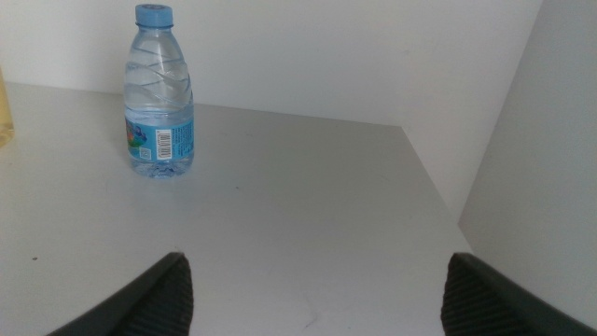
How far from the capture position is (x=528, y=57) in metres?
0.60

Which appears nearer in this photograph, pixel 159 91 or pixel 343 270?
pixel 343 270

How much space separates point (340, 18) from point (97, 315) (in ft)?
1.85

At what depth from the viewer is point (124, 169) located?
454 millimetres

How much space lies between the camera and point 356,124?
0.66m

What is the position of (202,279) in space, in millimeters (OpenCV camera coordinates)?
(-69, 83, 322)

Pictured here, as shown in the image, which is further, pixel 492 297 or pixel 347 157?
pixel 347 157

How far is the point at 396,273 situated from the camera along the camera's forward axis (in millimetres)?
355

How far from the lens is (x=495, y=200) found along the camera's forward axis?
655 millimetres

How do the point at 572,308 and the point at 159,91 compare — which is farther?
the point at 572,308

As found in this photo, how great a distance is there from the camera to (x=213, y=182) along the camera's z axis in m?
0.45

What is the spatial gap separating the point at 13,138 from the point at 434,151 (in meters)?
0.59

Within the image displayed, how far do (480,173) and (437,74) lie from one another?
19.4 centimetres

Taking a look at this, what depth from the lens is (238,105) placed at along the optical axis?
64.3cm

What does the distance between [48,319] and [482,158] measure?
65.4 cm

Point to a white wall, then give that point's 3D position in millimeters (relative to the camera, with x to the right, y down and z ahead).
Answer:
[550,160], at (328, -13, 537)

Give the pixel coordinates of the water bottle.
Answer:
(159,103)

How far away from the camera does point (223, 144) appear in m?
0.54

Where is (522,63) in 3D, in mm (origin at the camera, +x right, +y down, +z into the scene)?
(334, -155, 614)
